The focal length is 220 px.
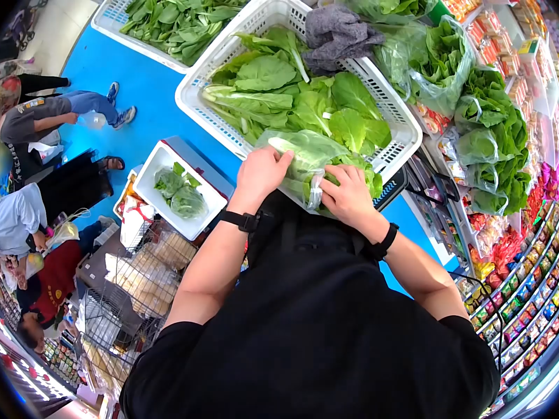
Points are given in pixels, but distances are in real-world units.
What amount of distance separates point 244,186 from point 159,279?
0.88 m

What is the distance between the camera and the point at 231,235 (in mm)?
393

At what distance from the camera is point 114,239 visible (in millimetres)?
1363

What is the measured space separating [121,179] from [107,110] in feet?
2.11

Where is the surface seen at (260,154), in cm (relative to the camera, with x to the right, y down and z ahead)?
(-3.9, -11.6, 44.0)

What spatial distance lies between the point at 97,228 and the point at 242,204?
2044 millimetres

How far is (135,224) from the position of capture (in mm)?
1231

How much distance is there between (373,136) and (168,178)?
120.9 centimetres

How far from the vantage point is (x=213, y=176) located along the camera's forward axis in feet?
3.95

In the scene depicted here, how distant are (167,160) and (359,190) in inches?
48.77

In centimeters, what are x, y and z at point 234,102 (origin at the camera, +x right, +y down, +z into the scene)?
(-13.6, -31.5, 56.9)

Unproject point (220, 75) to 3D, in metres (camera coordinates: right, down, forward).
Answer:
(-0.190, -0.418, 0.559)

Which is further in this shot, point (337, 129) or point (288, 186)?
point (337, 129)

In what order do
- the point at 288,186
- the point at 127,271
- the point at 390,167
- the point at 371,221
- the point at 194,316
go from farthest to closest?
the point at 127,271
the point at 390,167
the point at 288,186
the point at 371,221
the point at 194,316

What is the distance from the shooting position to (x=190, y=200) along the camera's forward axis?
133.5 centimetres

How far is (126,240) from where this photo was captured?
1.28m

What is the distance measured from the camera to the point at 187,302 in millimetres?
319

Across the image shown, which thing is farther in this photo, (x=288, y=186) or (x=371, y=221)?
(x=288, y=186)

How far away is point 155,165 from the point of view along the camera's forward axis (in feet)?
4.00

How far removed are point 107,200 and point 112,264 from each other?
3.492 ft

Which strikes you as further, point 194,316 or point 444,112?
point 444,112

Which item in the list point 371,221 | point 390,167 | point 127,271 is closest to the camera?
point 371,221

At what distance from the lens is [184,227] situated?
130.0cm
